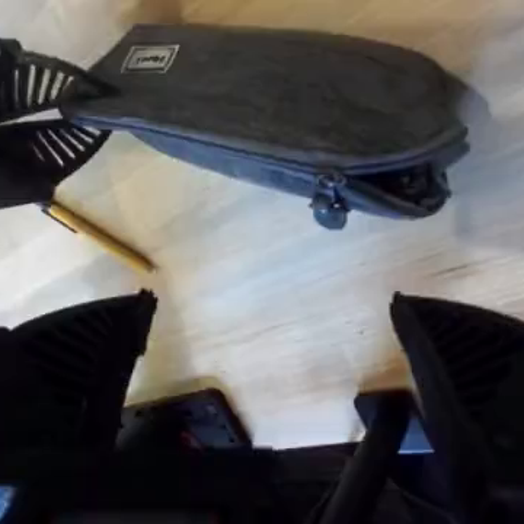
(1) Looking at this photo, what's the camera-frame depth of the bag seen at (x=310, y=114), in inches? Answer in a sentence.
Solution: The bag seen at (x=310, y=114) is at a depth of 10.1 inches.
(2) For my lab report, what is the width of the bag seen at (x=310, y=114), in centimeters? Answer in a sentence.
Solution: The estimated width of the bag seen at (x=310, y=114) is 9.1 centimeters.
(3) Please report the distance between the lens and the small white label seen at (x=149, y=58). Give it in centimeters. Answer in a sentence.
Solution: From where the picture was taken, the small white label seen at (x=149, y=58) is about 31.2 centimeters away.
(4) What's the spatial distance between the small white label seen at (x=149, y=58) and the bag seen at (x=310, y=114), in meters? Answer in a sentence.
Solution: The 3D distance between the small white label seen at (x=149, y=58) and the bag seen at (x=310, y=114) comes to 0.116 meters.
